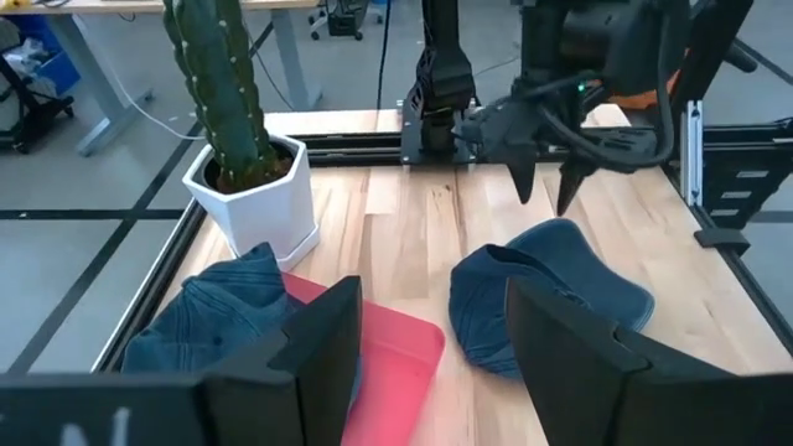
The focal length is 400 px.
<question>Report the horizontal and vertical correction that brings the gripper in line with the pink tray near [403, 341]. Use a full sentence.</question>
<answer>Pointing the fingers straight at the pink tray near [403, 341] calls for a shift of 0.7 cm left and 20.9 cm down.</answer>
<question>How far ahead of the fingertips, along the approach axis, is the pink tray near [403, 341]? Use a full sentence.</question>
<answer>The along-axis distance from the fingertips to the pink tray near [403, 341] works out to 26.9 cm.</answer>
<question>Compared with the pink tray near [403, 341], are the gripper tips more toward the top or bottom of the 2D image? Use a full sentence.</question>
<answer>The gripper tips are closer to the top edge than the pink tray near [403, 341].</answer>
